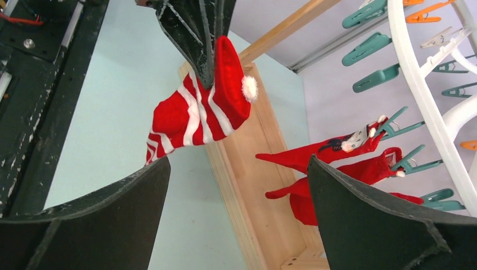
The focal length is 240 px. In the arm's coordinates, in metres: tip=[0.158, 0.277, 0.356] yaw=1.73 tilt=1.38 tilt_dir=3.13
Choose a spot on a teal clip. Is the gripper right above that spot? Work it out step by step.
Teal clip: pixel (378, 40)
Where the gripper would land: (97, 212)
Error right in the image ≈ 0.182 m
Error up in the image ≈ 0.181 m
Image right, in the arm's axes = (cos(yaw), sin(yaw)) = (cos(1.73), sin(1.73)) = (-0.159, 0.987)
Image up, in the arm's axes = (-sin(yaw), cos(yaw)) = (-0.987, -0.159)
Move = error right × image right + error up × image up = 0.182 × (-0.159, 0.987) + 0.181 × (-0.987, -0.159) = (-0.208, 0.151) m
New position = tip + move = (0.158, 0.277) + (-0.208, 0.151) = (-0.050, 0.428) m
Distance to move = √((-0.208)² + 0.151²) = 0.257 m
Lined up (within 0.02 m)? 0.257 ≥ 0.02, so no
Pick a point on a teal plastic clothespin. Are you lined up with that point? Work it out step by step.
Teal plastic clothespin: pixel (403, 164)
Where the gripper would land: (97, 212)
Error right in the image ≈ 0.272 m
Error up in the image ≈ 0.048 m
Image right, in the arm's axes = (cos(yaw), sin(yaw)) = (cos(1.73), sin(1.73)) = (-0.159, 0.987)
Image up, in the arm's axes = (-sin(yaw), cos(yaw)) = (-0.987, -0.159)
Move = error right × image right + error up × image up = 0.272 × (-0.159, 0.987) + 0.048 × (-0.987, -0.159) = (-0.091, 0.261) m
New position = tip + move = (0.158, 0.277) + (-0.091, 0.261) = (0.067, 0.538) m
Distance to move = √((-0.091)² + 0.261²) = 0.276 m
Lined up (within 0.02 m)? 0.276 ≥ 0.02, so no
